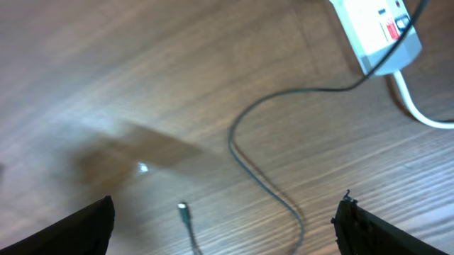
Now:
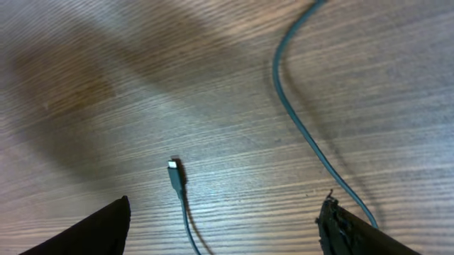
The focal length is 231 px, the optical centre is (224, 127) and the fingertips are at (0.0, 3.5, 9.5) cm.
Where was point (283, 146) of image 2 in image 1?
[249, 190]
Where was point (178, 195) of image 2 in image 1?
[186, 227]
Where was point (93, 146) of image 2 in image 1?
[128, 205]
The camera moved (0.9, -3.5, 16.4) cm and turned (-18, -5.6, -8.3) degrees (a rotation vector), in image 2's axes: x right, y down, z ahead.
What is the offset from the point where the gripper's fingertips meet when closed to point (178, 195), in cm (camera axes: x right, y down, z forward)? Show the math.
Same point in image 1: (186, 227)
Lens distortion: small
Corrected for the turn = (186, 227) rotated by (18, 5.6, 8.3) degrees = (203, 144)
Parallax in y = 144 - 195 = -51 px
Pixels from centre = 144 - 127 = 17 px
Depth = (focal length * move down - pixels from centre * move ahead) / parallax = (231 * (-3.5) - 17 * 16.4) / (-51) = (-808.5 - 278.8) / (-51) = -1087.3 / (-51) = 21.3 cm
Right of the camera = (x - centre x) * depth / focal length = (178 - 224) * 21.3 / 231 = -4.2 cm
Down from the camera = (y - centre y) * depth / focal length = (195 - 127) * 21.3 / 231 = 6.3 cm
From the fingertips = (right, down, depth) - fingertips = (-4.2, 6.3, 21.3) - (0.0, 3.5, 9.5) = (-4.2, 2.8, 11.8) cm
Between the fingers? no
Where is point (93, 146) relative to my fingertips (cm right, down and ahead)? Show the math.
Same point in image 1: (128, 205)
Lens distortion: small
Corrected for the turn = (128, 205) rotated by (18, 5.6, 8.3) degrees = (153, 117)
Parallax in x = 153 - 93 = 60 px
Pixels from centre = 153 - 224 = -71 px
Depth = (focal length * move right - pixels from centre * move ahead) / parallax = (231 * 0.9 - (-71) * 16.4) / 60 = (207.9 - (-1164.4)) / 60 = 1372.3 / 60 = 22.9 cm
Right of the camera: about -13.2 cm
Down from the camera: about 1.9 cm
From the fingertips = (right, down, depth) - fingertips = (-13.2, 1.9, 22.9) - (0.0, 3.5, 9.5) = (-13.2, -1.6, 13.4) cm
Between the fingers? no
